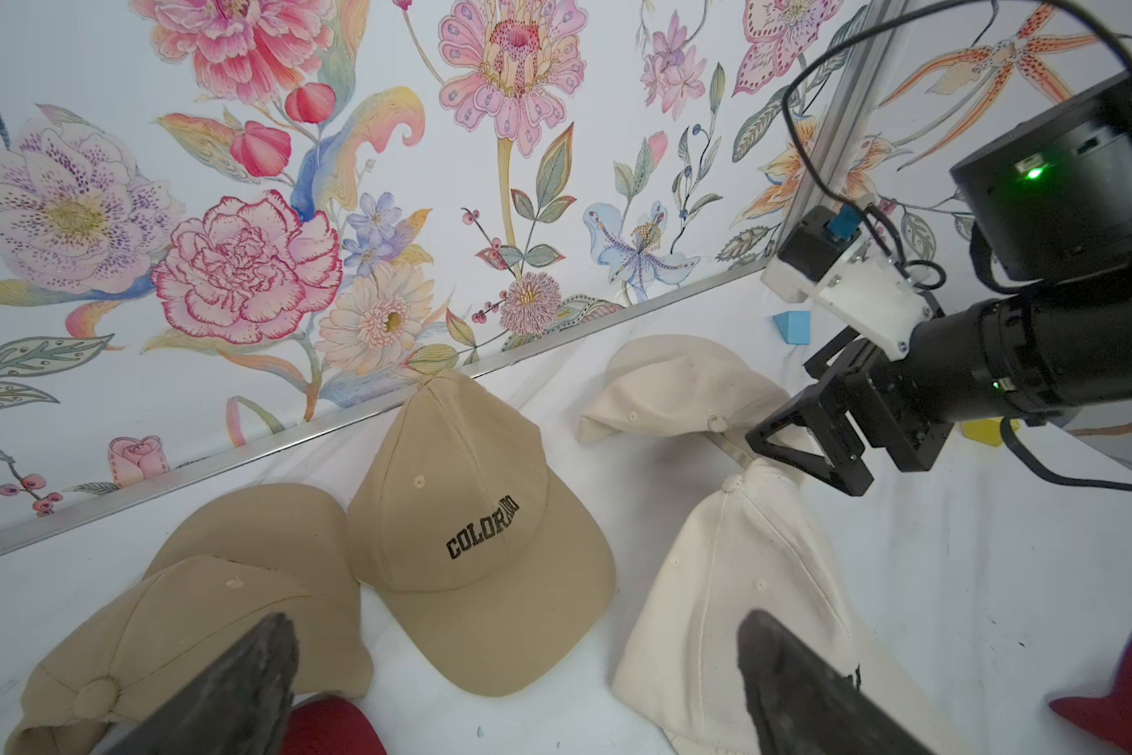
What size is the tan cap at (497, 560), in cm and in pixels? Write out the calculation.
Actual size ≈ 19.9 cm
Opposite edges: (387, 433), (572, 646)
Apparent size = √((572 − 387)² + (646 − 433)²) = 282 px
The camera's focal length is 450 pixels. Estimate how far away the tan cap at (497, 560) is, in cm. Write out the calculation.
Distance = focal length × actual size / apparent size = 450 × 19.9 / 282 = 31.8 cm
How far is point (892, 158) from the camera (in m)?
0.603
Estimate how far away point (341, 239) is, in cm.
42.4
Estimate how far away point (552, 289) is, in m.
0.590
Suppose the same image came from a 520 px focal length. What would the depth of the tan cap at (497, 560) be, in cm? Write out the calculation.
Distance = focal length × actual size / apparent size = 520 × 19.9 / 282 = 36.7 cm
